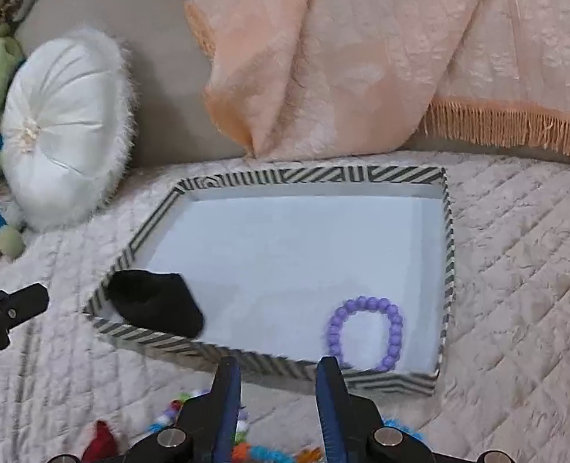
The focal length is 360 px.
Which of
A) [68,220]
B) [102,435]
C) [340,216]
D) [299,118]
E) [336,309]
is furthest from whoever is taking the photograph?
[68,220]

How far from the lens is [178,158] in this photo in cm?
66.5

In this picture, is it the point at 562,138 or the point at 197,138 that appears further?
the point at 197,138

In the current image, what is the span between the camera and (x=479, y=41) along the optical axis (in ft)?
1.044

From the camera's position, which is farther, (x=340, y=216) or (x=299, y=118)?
(x=299, y=118)

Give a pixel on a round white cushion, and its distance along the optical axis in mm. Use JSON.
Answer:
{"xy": [64, 134], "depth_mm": 507}

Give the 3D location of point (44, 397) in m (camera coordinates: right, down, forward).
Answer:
(-0.251, 0.165, 0.285)

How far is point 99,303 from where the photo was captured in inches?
13.36

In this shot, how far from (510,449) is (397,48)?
1.301ft

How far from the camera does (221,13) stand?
458 mm

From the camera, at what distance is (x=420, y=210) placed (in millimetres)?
351

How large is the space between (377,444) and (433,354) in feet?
0.587

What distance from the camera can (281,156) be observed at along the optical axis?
0.517 meters

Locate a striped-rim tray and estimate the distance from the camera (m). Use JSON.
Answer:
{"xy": [310, 175], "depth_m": 0.403}

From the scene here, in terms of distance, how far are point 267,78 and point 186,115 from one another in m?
0.212

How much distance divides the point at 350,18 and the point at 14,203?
754mm

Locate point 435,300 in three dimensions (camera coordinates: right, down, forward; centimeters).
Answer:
(11.9, 5.2, 26.5)

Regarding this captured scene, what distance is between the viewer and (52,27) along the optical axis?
23.35 inches

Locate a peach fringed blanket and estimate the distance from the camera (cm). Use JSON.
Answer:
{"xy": [416, 8], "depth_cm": 33.3}

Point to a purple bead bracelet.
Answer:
[366, 333]

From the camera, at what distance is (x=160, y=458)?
0.064 meters
